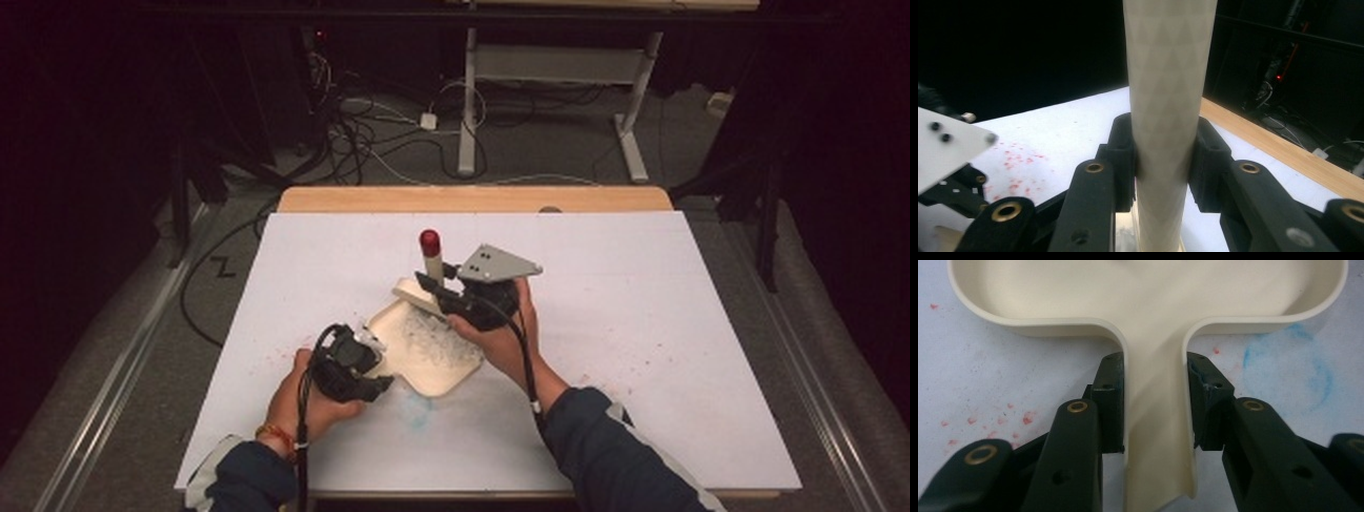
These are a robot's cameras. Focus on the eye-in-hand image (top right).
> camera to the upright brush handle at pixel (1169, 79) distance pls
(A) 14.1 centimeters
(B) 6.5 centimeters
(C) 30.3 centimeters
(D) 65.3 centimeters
(B)
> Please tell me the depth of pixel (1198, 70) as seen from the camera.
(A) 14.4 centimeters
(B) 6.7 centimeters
(B)
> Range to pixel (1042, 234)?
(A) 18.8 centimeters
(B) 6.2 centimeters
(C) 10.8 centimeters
(B)
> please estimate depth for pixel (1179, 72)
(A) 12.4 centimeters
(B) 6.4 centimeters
(B)
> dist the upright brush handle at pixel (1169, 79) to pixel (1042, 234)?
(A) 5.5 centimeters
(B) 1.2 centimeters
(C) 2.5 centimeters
(A)
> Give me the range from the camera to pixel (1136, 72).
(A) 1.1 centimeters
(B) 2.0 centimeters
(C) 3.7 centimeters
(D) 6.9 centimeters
(D)
